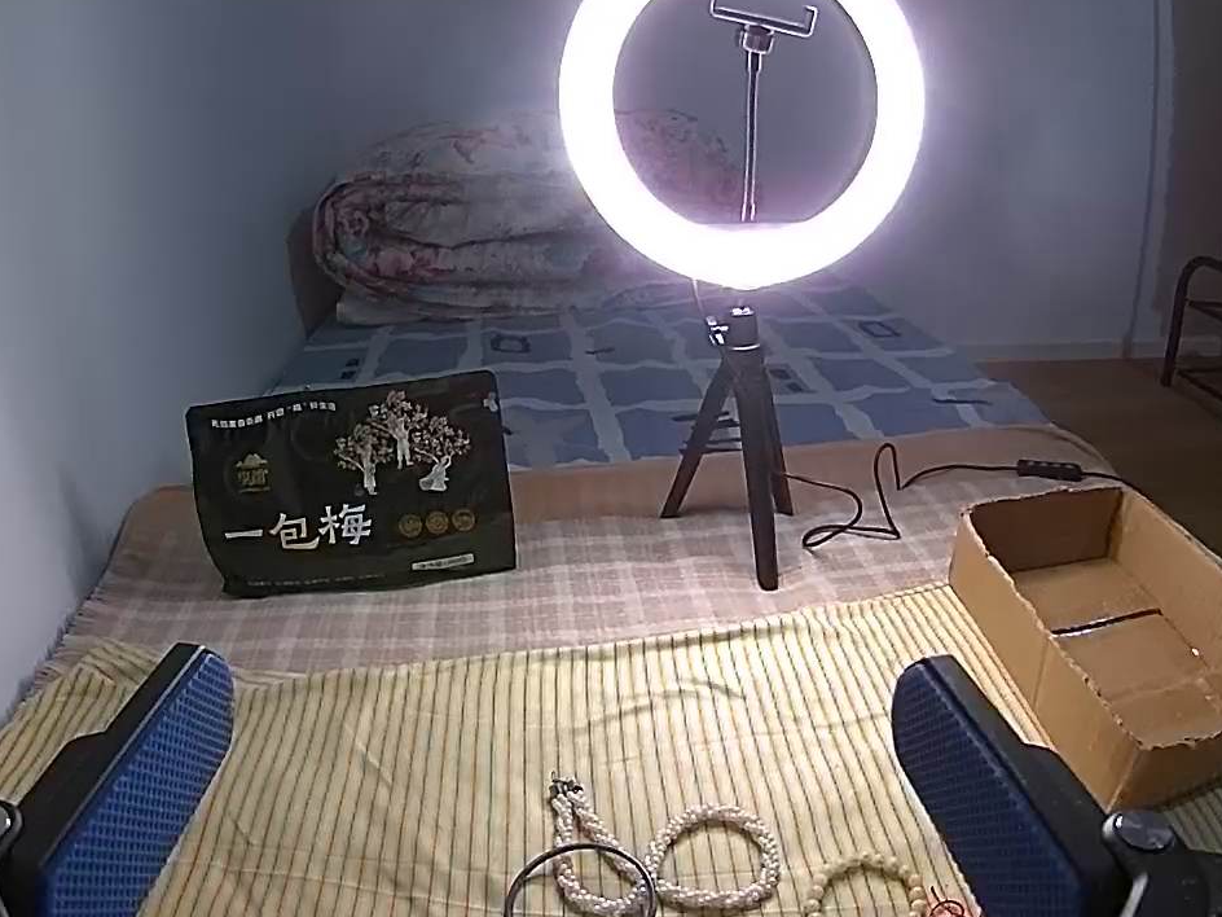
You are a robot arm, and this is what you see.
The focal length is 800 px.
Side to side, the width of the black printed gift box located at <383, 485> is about 15 centimeters.
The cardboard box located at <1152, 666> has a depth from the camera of 41 centimeters.
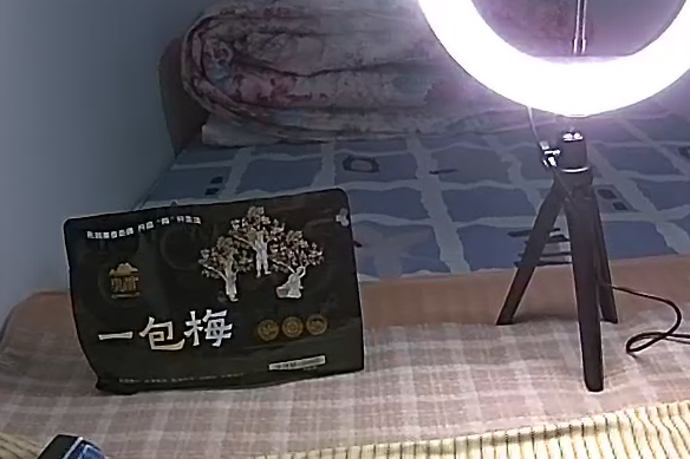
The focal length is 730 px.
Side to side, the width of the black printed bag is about 15 centimeters.
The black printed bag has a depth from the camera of 56 centimeters.
